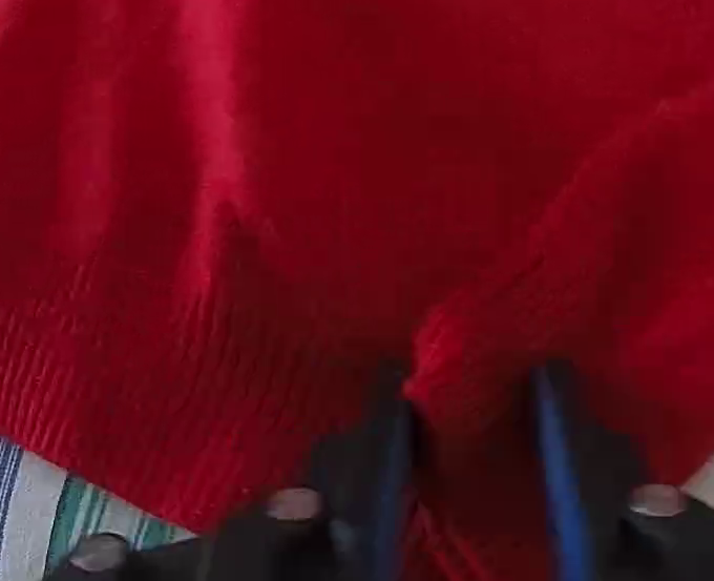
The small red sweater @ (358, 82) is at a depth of 11.8 centimeters.
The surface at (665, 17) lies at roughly 12.1 centimeters from the camera.
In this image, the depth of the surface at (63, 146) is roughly 13.7 centimeters.
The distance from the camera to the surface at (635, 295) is 10.2 centimeters.
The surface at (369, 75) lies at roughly 11.9 centimeters from the camera.
